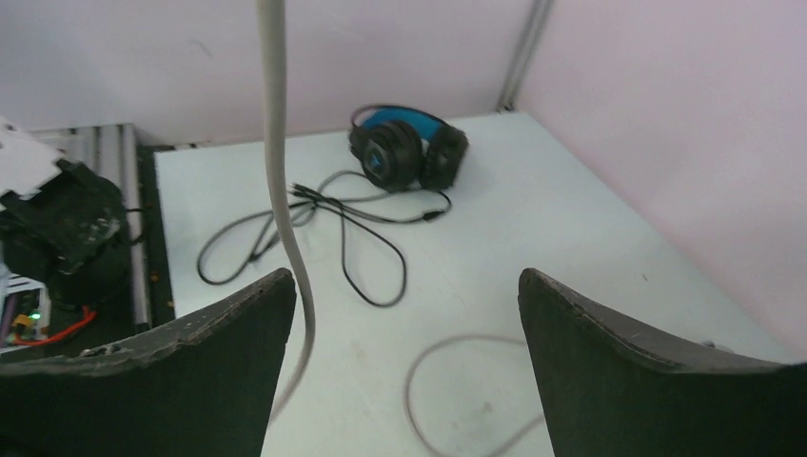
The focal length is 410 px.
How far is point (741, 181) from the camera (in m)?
0.56
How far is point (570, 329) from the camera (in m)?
0.10
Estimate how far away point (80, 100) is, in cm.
58.1
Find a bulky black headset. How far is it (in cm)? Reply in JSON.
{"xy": [387, 137], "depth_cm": 55.7}
